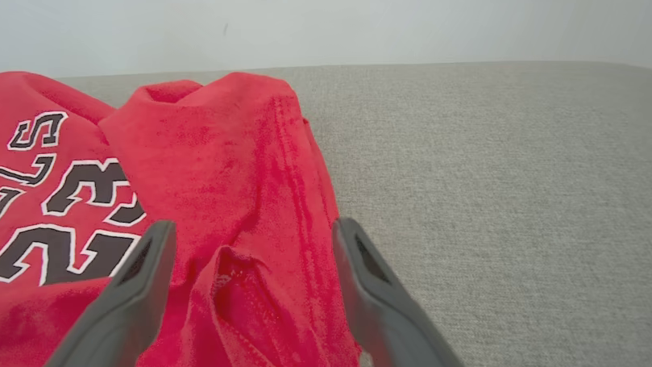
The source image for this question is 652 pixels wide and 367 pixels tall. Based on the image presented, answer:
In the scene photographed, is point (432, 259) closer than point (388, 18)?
Yes

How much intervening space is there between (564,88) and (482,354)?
28.1cm

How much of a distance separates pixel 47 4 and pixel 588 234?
0.719 metres

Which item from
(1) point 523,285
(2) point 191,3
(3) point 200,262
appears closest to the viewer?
(3) point 200,262

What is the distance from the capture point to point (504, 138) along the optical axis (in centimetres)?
28.5

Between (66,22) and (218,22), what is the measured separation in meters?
0.242

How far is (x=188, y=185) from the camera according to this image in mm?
182

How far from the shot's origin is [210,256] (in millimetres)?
160

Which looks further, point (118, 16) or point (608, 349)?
point (118, 16)

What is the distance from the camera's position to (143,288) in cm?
8.0

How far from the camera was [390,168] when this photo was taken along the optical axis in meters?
0.252

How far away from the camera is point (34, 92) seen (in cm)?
26.9

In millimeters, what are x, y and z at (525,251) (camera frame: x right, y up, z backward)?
(96, -33, -203)

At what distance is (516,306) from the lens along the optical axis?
178mm

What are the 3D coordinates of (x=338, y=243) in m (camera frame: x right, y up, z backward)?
(0.003, -0.016, -0.102)

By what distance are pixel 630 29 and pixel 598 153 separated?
42.0cm

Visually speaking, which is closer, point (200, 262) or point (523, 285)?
point (200, 262)

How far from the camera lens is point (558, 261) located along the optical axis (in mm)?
199

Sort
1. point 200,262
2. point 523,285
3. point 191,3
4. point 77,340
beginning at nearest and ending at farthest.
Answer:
point 77,340
point 200,262
point 523,285
point 191,3

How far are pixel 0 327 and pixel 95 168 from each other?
11.5 cm

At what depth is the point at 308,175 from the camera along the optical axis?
214 millimetres

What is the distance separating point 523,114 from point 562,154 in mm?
56

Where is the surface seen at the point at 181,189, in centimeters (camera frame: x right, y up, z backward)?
(-6.8, -0.3, -18.0)
